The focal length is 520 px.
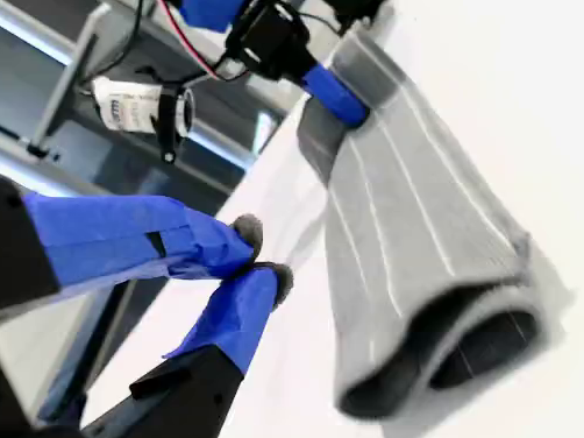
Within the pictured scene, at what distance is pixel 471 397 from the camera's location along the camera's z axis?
194 mm

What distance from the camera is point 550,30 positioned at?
0.905ft

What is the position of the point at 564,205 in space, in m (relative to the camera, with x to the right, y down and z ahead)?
(0.107, -0.005, 0.204)

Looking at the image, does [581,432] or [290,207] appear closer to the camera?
[581,432]

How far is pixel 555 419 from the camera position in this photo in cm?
16.2

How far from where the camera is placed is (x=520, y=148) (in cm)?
24.7

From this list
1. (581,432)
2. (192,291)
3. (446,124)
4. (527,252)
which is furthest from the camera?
(192,291)

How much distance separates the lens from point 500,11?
1.110ft

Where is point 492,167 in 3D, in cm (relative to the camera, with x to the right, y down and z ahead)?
(10.0, -2.6, 25.8)

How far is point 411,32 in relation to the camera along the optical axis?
466mm

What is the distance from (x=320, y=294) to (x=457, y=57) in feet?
0.612

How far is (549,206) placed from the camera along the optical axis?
0.690 ft

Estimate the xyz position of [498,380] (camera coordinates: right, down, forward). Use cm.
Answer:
(7.4, 5.8, 18.7)

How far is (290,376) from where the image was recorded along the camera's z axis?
328mm

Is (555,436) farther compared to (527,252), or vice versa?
(527,252)

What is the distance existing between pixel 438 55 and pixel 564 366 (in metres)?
0.278

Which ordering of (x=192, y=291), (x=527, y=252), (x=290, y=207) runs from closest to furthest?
(x=527, y=252) → (x=290, y=207) → (x=192, y=291)

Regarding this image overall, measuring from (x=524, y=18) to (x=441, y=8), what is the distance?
13.8 cm

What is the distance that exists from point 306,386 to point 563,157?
7.23 inches

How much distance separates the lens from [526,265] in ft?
0.662

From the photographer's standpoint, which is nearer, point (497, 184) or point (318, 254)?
point (497, 184)

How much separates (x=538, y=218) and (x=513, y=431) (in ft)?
0.282

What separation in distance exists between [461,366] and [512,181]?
9.0cm
